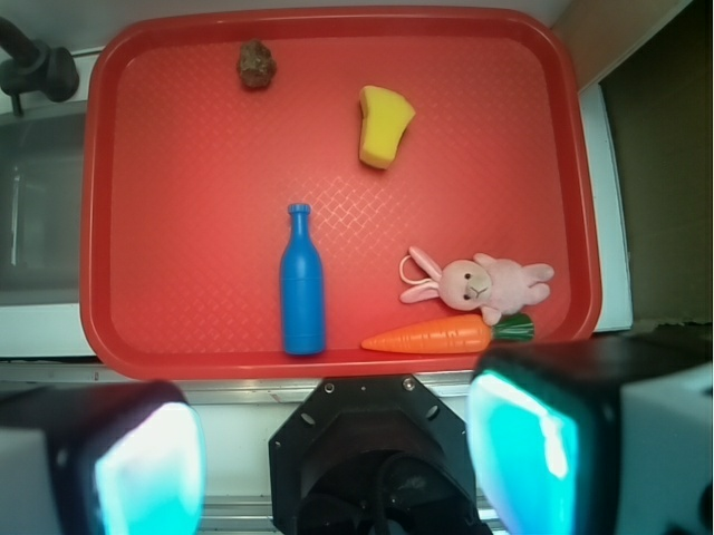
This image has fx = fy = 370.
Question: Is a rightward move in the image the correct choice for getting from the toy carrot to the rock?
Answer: no

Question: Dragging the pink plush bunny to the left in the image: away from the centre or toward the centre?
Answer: toward the centre

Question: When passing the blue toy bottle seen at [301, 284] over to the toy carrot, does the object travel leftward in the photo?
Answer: no

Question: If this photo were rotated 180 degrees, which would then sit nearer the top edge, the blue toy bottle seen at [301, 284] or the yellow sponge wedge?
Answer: the blue toy bottle

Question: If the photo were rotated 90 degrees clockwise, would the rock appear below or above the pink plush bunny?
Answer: above

